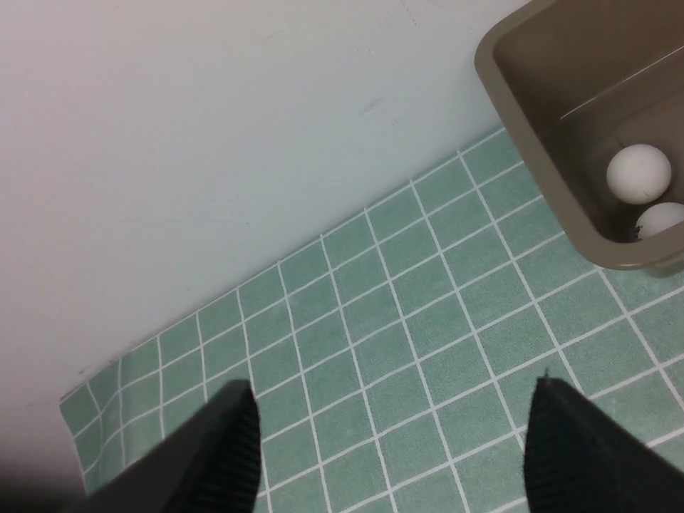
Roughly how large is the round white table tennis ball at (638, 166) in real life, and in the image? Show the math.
True size ≈ 4.1 cm
Edge pixels: (638, 144), (638, 204)
Size in the image = 204 − 144 = 60 px
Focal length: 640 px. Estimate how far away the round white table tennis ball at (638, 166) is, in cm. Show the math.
Depth = focal length × true size / size in the image = 640 × 4.1 / 60 = 43.7 cm
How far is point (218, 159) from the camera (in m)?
0.49
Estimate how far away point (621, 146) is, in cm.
47.8
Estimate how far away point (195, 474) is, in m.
0.08
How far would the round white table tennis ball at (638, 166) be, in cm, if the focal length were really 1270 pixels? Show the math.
Depth = focal length × true size / size in the image = 1270 × 4.1 / 60 = 86.8 cm
